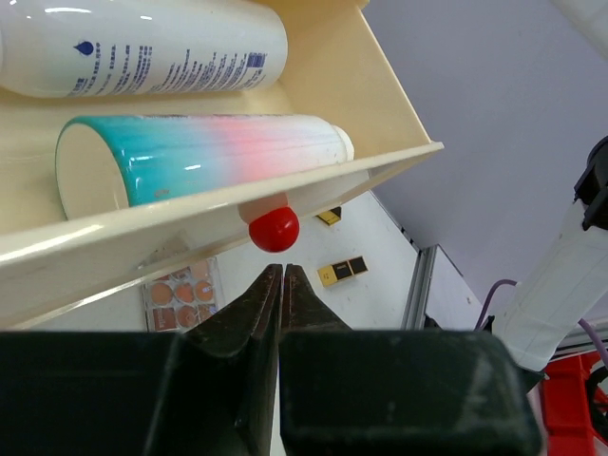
Does a leftward nudge carry the palette away from the centre or toward the centre of the image? Return JSON.
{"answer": "away from the centre"}
Sliding the camera sideways to get the small white bottle @ column 66, row 47 out of the shot quickest, which way should it move, right or left? Return JSON.
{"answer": "right"}
If the photo is flipped horizontally, on which side of the small white bottle @ column 66, row 47 would the red knob appear: right or left? Return JSON.
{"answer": "left"}
With a depth crop keeping only points farther than some threshold, which of the palette or the small white bottle @ column 66, row 47 could be kept while the other is removed? Return JSON.
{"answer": "the palette"}
Which half of the photo could you skip when looking for the palette, right or left? Return JSON.
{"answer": "right"}
